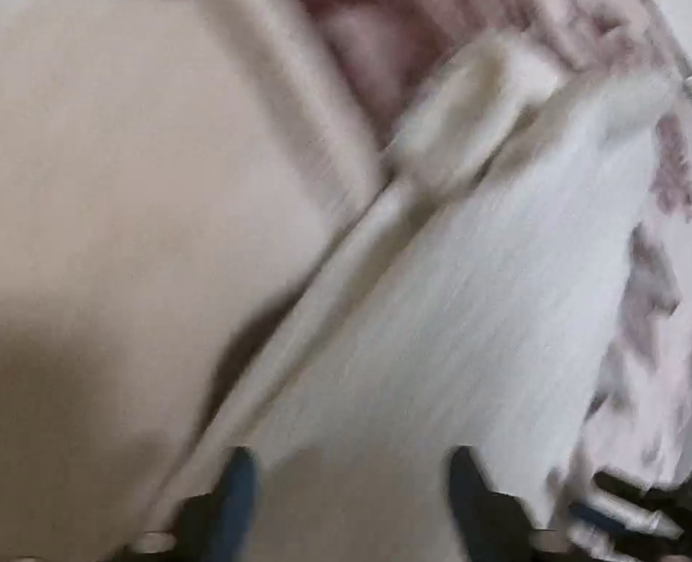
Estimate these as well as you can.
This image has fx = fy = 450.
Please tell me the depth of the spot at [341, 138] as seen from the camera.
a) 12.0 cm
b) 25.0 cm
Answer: b
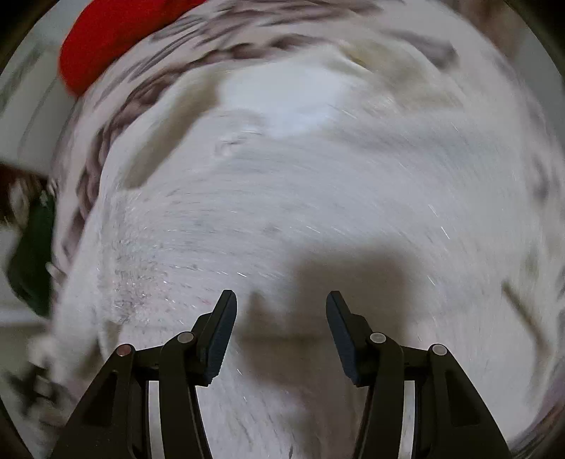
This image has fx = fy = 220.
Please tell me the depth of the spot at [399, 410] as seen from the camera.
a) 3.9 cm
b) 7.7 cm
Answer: a
